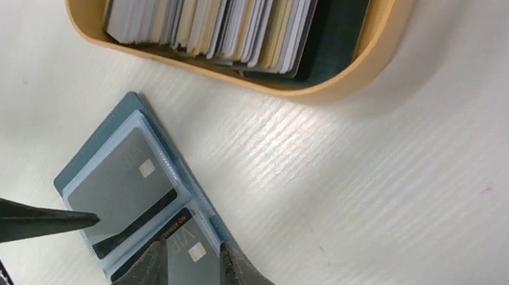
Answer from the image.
1. How far ahead of the fingertips is the oval tan tray @ 389,5, measured along the gripper's pointing direction?
approx. 0.08 metres
2. Is the gripper currently to the right of the oval tan tray @ 389,5, so that it must move left?
no
